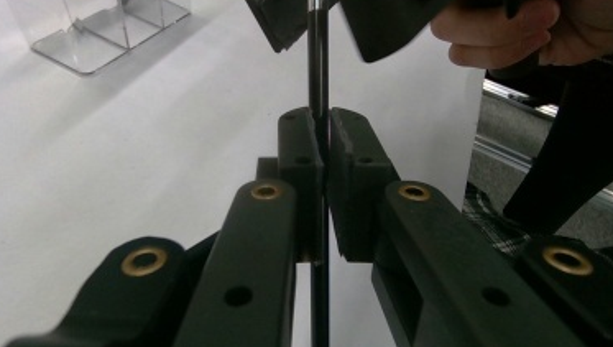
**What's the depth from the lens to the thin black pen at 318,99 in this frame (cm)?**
11.3 cm.

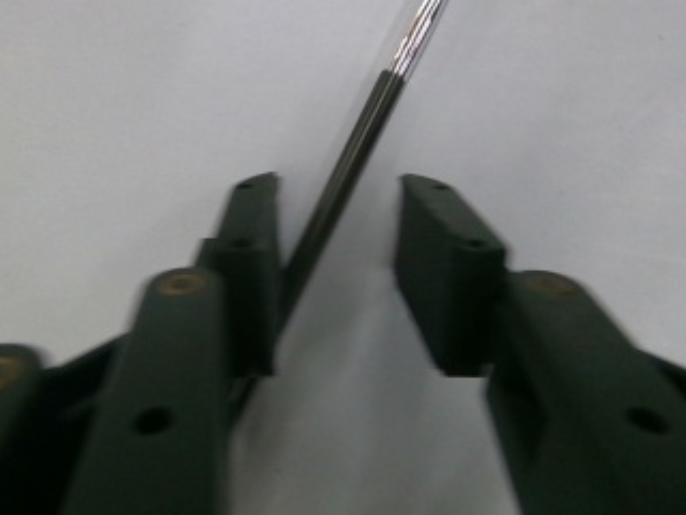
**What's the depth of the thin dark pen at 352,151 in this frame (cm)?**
10.5 cm.

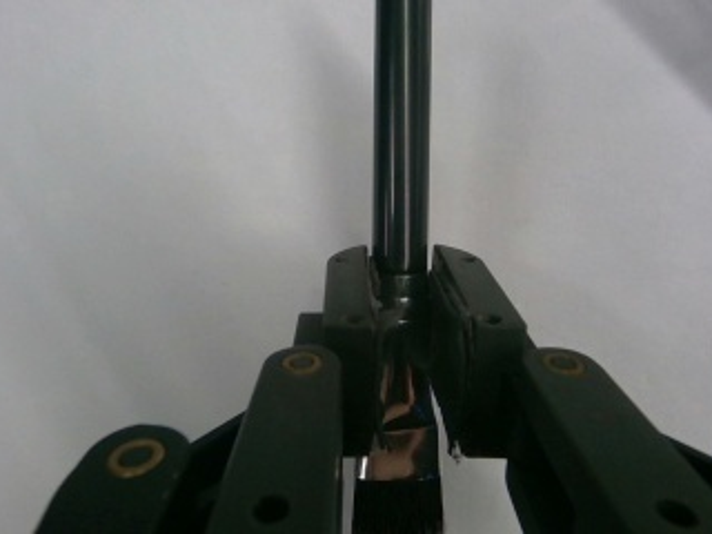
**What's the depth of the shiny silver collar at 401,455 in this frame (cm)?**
8.7 cm.

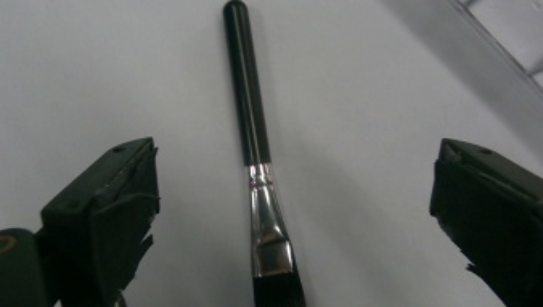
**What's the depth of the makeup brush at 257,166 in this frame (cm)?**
15.2 cm.

